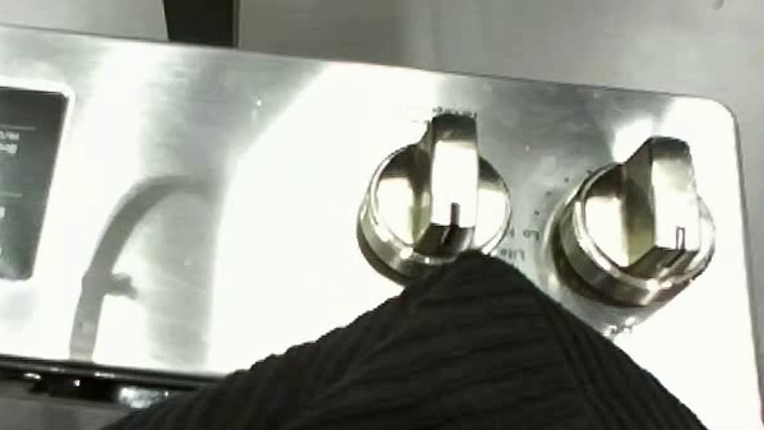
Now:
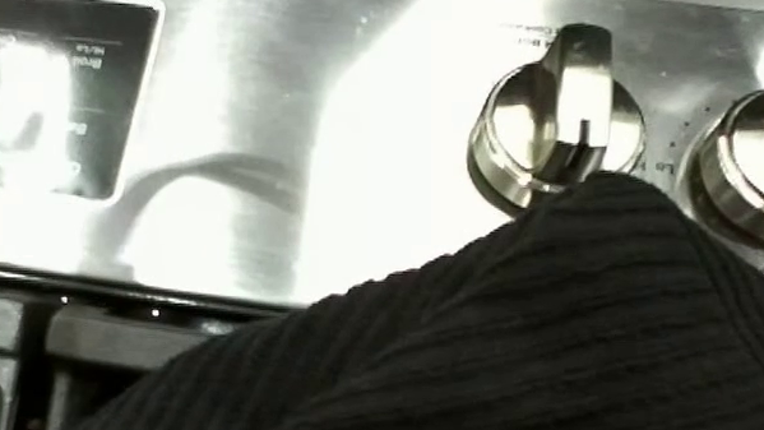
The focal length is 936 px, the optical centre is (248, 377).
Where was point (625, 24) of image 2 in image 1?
[493, 103]
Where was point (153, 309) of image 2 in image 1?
[75, 384]
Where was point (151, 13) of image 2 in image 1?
[61, 99]
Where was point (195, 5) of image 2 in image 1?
[102, 91]
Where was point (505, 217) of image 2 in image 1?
[391, 286]
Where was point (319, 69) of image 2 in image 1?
[221, 150]
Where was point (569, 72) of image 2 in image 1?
[440, 158]
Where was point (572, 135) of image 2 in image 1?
[444, 218]
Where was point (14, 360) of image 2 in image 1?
out of view
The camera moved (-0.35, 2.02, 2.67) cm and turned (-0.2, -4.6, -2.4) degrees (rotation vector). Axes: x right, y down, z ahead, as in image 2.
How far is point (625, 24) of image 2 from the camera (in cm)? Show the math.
Match in image 1: (493, 103)
Lens distortion: small
Corrected for the turn = (493, 103) rotated by (0.2, 4.6, 2.4) degrees = (587, 105)
Disparity in y = 105 − 24 = 81 px
Pixels from centre = 105 − 377 = -272 px
Depth = (focal length × move down − pixels from centre × move ahead) ÷ disparity = (936 × 2.02 − (-272) × 2.67) ÷ 81 = (1890.72 − (-726.24)) ÷ 81 = 2616.96 ÷ 81 = 32.3 cm
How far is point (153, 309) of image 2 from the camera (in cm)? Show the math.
Match in image 1: (75, 384)
Lens distortion: small
Corrected for the turn = (75, 384) rotated by (0.2, 4.6, 2.4) degrees = (152, 375)
Disparity in y = 375 − 309 = 66 px
Pixels from centre = 375 − 377 = -2 px
Depth = (focal length × move down − pixels from centre × move ahead) ÷ disparity = (936 × 2.02 − (-2) × 2.67) ÷ 66 = (1890.72 − (-5.34)) ÷ 66 = 1896.06 ÷ 66 = 28.7 cm
